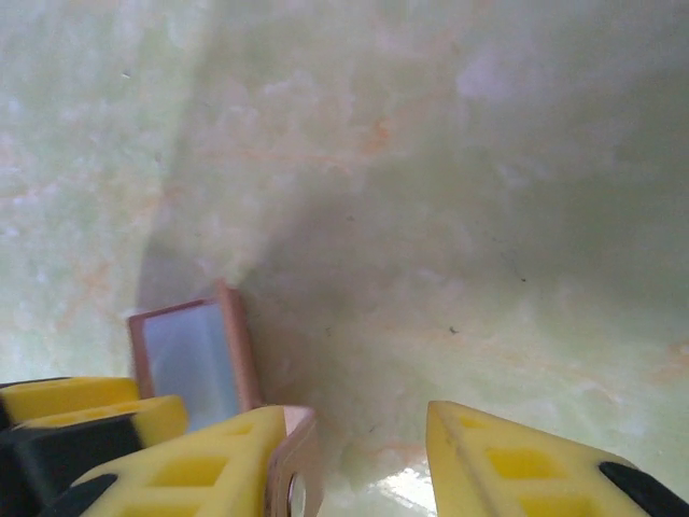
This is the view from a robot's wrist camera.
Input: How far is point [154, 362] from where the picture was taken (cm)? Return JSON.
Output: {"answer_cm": 23.2}
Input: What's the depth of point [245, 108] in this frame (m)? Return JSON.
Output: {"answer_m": 0.199}
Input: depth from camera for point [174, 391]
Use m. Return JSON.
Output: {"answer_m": 0.224}
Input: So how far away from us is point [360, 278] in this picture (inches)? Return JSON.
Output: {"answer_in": 6.7}
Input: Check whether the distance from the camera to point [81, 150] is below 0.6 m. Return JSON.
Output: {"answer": true}
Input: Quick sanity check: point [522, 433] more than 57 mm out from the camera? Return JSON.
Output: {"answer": true}
